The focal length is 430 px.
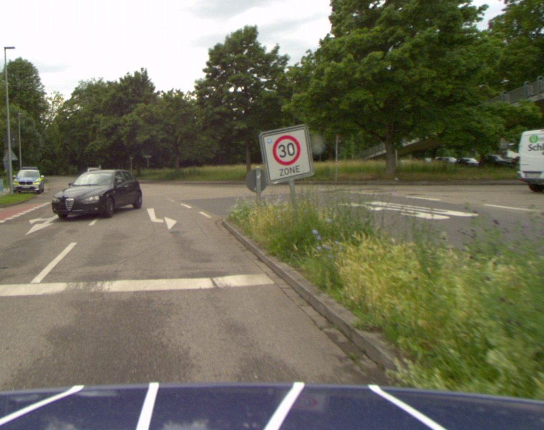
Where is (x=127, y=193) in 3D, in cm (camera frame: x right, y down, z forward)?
(-476, -65, 1326)

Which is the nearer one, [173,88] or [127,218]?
[127,218]

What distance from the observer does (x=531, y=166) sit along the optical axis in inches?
721

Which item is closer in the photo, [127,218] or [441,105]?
[127,218]

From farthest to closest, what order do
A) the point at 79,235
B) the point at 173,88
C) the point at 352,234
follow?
the point at 173,88 > the point at 79,235 > the point at 352,234

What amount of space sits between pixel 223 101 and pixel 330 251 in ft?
95.7

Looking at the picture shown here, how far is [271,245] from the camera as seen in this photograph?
27.0 feet

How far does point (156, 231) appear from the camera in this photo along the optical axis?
1043 cm

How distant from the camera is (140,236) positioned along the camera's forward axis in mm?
9599

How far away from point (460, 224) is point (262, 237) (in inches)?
221

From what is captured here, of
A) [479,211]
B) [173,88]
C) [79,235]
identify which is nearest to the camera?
[79,235]

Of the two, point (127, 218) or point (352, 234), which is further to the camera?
point (127, 218)

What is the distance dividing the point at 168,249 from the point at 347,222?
3.64 meters

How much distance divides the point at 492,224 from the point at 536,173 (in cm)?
780

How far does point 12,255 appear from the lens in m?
7.31

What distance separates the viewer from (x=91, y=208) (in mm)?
11112

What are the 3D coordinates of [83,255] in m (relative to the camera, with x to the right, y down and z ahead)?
(-3.53, 0.79, 7.46)

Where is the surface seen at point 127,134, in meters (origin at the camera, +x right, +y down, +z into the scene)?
(-14.63, -7.88, 40.47)

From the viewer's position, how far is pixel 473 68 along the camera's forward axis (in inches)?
1029

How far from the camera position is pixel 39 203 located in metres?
18.3

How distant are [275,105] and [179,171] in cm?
1586

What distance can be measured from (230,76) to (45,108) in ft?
150

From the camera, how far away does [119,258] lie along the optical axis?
7.26 metres
